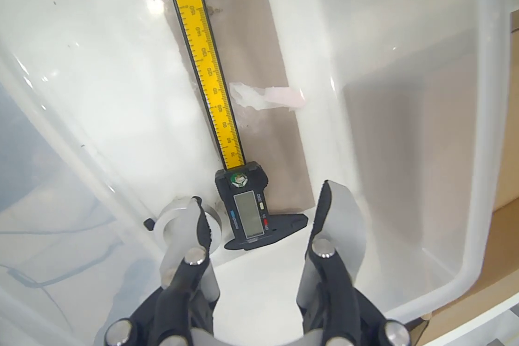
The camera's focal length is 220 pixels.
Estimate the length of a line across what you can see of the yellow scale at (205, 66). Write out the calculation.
Actual size ≈ 1.4 cm
Endpoints: (195, 69), (219, 62)
Size in the image = √((219 - 195)² + (69 - 62)²) = 25 px
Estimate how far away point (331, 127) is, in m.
0.16
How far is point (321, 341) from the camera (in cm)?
6.0
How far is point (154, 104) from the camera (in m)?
0.13
